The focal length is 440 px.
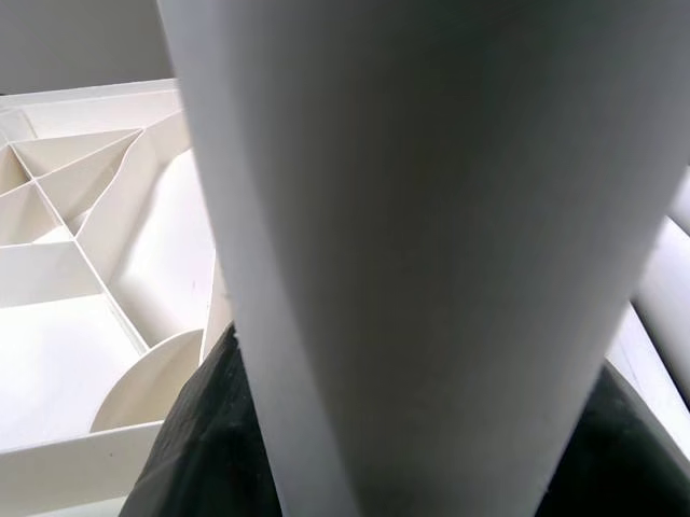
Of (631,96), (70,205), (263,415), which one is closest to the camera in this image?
(631,96)

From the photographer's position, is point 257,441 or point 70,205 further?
point 70,205

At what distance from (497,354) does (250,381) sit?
35mm

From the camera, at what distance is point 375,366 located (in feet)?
0.18

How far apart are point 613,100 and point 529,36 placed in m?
0.01

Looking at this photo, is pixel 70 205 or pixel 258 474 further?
pixel 70 205

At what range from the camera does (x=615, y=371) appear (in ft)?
0.22

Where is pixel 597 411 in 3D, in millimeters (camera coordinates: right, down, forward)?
(36, 23, 62)

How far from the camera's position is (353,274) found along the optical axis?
51 mm

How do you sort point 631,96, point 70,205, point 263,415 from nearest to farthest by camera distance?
point 631,96 → point 263,415 → point 70,205

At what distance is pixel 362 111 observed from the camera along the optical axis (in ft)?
0.15

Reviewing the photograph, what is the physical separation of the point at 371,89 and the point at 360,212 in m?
0.01

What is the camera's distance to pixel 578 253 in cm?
5.0

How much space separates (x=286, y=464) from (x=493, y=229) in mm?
46

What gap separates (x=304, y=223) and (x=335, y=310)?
1.2 centimetres

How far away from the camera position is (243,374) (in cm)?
6.4

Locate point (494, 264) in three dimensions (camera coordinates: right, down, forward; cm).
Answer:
(1.7, 0.1, 4.9)

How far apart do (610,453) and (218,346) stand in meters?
0.06

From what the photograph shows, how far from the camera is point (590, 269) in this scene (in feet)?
0.17

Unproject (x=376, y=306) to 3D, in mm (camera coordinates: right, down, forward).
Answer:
(4, 6, 52)

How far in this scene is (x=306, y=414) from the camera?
62 millimetres

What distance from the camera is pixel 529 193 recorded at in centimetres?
4.6
